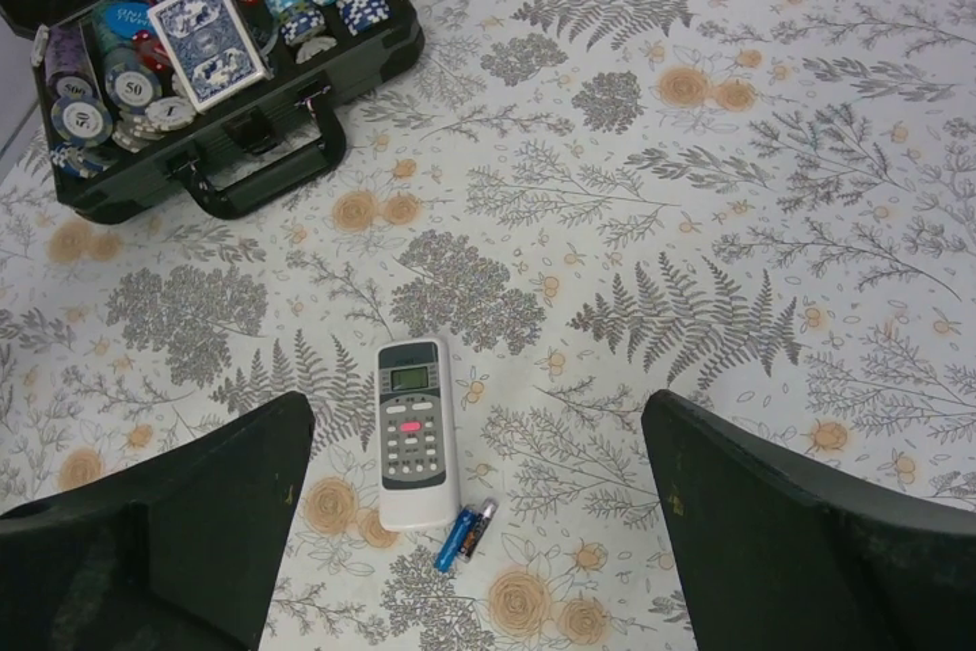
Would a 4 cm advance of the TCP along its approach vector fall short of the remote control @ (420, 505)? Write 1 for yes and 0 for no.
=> 1
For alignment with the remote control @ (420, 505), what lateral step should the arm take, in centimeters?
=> left 3.9 cm
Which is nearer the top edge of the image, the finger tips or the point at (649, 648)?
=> the finger tips
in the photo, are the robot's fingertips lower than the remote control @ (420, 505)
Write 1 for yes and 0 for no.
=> 0
